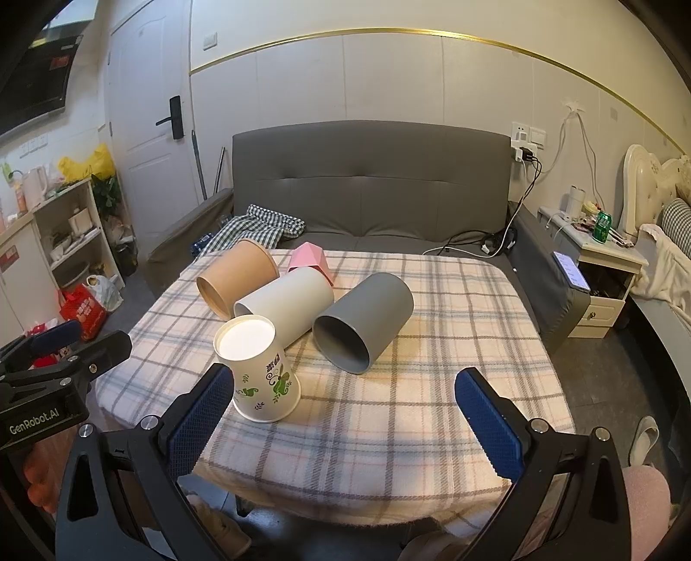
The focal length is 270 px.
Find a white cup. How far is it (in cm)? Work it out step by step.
Pixel: (285, 302)
Opposite edges: (270, 282), (307, 332)
Size in the image = √((307 − 270)² + (332 − 282)²) = 62 px
Real size ≈ 6.7 cm
Depth = focal length × real size ÷ size in the image = 270 × 6.7 ÷ 62 = 29.2 cm
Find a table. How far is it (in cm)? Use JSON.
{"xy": [454, 345], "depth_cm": 28.8}
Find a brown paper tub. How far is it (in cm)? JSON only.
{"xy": [236, 276], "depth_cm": 30.6}
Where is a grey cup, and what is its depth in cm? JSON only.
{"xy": [363, 321], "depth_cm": 23.6}
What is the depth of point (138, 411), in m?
0.204
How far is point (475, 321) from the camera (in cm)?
31.8
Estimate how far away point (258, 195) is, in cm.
104.2
